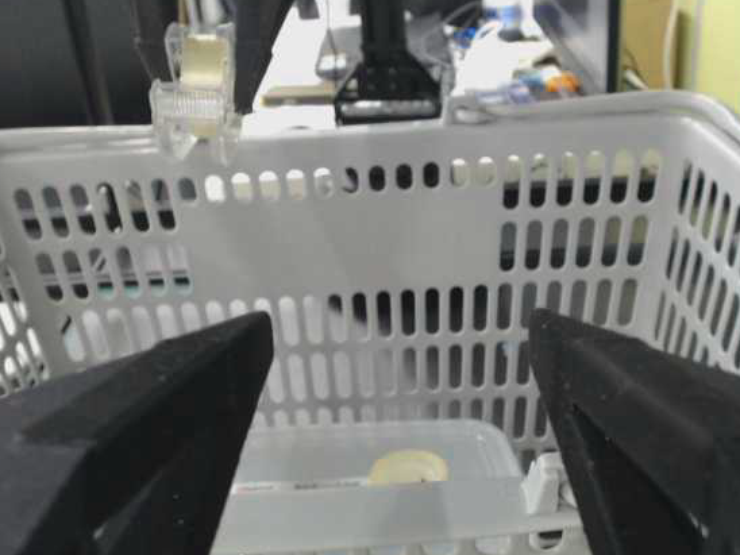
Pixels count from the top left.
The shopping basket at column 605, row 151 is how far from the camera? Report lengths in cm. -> 45.0 cm.
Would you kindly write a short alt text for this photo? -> Two dark gripper fingers reach towards a clear container in a slotted grey plastic basket, with a cluttered area behind.
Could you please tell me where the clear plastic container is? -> The clear plastic container is inside the light grey basket.
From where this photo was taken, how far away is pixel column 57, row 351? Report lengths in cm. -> 48.8 cm.
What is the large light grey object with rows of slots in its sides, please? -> A plastic basket
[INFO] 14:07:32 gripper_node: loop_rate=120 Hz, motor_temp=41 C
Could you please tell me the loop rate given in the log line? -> The loop rate in the log line is 120 Hz.
